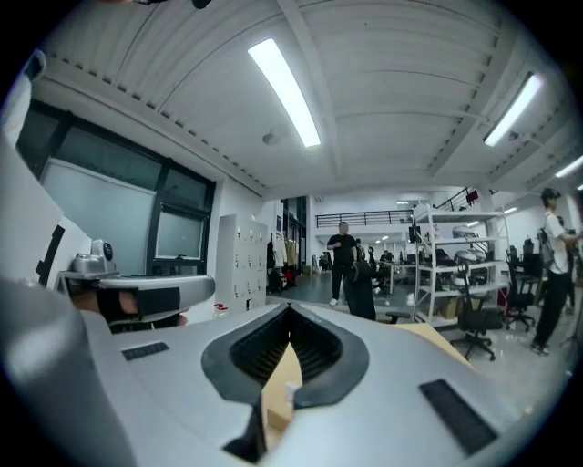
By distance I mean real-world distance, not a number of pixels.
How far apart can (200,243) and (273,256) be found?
1.566 meters

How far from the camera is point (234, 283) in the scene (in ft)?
6.015

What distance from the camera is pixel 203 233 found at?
2.101 m

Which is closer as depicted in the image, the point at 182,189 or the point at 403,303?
the point at 182,189

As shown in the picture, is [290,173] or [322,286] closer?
[290,173]

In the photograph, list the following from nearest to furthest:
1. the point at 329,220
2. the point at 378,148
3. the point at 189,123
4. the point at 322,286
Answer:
the point at 189,123 < the point at 378,148 < the point at 322,286 < the point at 329,220

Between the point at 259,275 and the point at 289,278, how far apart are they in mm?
1525

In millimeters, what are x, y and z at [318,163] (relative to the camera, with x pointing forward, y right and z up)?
(2243, 475, 1270)

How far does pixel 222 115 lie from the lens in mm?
1247

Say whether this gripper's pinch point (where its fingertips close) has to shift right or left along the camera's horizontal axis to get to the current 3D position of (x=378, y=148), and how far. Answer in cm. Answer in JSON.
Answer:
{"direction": "right", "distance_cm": 134.3}

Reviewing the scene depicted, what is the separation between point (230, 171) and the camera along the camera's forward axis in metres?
2.214

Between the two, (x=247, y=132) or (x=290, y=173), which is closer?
(x=247, y=132)

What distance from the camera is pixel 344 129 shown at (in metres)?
1.483

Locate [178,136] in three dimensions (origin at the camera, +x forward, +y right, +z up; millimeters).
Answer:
(1275, -1476, 1309)

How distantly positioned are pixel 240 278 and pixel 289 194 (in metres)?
2.023

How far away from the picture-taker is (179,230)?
1.777 meters

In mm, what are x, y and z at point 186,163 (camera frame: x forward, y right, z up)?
(1690, -1627, 1119)

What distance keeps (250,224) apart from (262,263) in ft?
2.454

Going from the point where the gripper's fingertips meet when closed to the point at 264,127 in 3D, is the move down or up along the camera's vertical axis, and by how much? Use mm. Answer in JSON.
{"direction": "up", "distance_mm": 1456}

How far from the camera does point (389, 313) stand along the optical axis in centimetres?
108.0

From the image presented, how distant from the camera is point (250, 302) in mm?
2082

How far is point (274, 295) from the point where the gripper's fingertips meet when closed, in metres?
3.116

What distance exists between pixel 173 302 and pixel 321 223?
16.316 feet

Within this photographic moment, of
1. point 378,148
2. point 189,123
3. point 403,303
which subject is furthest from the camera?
point 403,303

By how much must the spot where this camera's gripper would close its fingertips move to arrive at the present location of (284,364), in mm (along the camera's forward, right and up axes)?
(354, -21, -492)

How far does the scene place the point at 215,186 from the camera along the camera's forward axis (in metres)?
2.254

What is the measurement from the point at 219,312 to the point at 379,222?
17.101 feet
